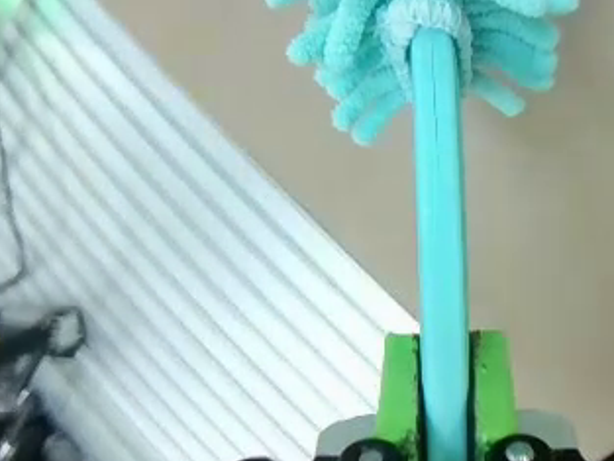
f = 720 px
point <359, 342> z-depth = 58.3 centimeters
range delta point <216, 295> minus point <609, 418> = 29.5 centimeters
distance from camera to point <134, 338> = 71.7 centimeters
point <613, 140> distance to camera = 32.1 centimeters
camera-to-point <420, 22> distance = 13.7 centimeters
